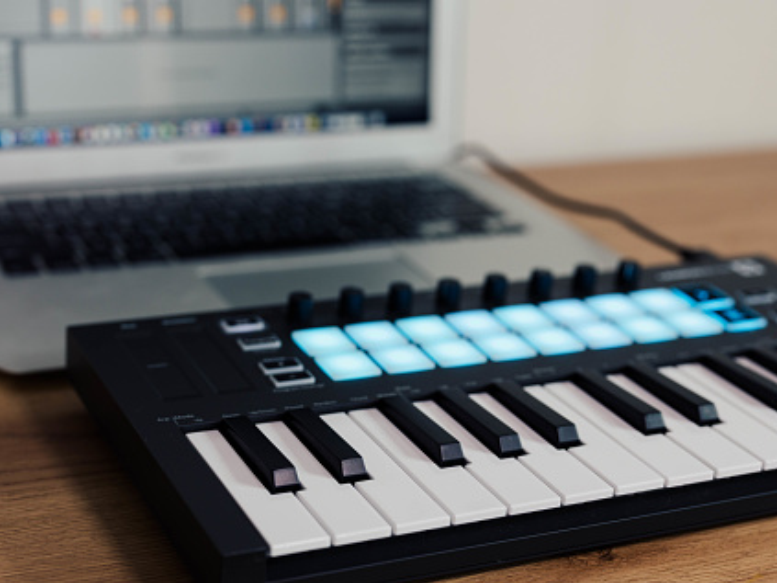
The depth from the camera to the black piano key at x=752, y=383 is 689 millimetres.
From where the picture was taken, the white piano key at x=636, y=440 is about 652 millimetres away.
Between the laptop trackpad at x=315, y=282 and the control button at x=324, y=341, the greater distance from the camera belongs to the laptop trackpad.
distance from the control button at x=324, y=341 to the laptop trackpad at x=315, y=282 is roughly 133 millimetres
